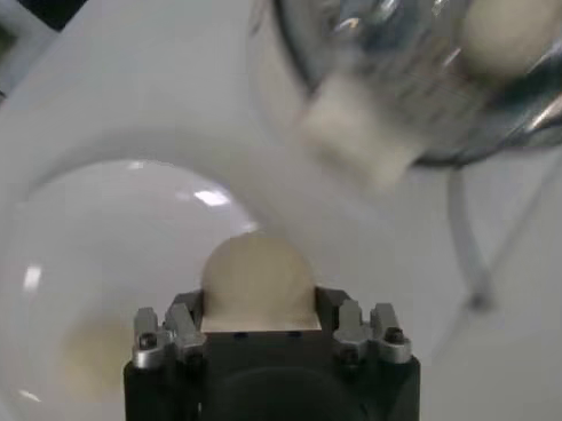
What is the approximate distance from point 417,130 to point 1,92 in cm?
93.3

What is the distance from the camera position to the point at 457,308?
527 millimetres

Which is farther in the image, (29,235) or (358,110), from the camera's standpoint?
(29,235)

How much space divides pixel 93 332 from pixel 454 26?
465 mm

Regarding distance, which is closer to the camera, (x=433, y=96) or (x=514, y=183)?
(x=433, y=96)

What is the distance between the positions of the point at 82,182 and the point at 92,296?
125 millimetres

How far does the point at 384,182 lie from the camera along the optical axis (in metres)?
0.279

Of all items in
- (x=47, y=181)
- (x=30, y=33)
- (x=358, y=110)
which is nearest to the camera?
(x=358, y=110)

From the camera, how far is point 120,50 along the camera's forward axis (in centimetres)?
40.7

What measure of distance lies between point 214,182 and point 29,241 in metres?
0.206

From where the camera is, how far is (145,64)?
414 millimetres

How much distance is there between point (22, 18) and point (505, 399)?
1189 millimetres

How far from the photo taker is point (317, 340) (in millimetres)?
161

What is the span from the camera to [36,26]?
83.2 cm

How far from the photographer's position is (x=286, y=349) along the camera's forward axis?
0.153 metres

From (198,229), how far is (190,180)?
0.186 ft

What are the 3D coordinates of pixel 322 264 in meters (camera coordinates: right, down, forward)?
(0.050, 0.068, 0.473)

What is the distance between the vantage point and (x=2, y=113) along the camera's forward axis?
372 millimetres

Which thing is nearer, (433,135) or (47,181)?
(433,135)

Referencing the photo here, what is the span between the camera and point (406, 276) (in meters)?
0.505

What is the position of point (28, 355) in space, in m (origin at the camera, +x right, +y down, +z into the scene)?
(-0.268, 0.154, 0.374)

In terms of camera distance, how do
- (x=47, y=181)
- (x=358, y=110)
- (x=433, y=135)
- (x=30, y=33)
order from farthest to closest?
(x=30, y=33) > (x=47, y=181) > (x=433, y=135) > (x=358, y=110)

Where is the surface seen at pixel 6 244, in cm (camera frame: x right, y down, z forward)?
(-28.1, 3.5, 36.1)
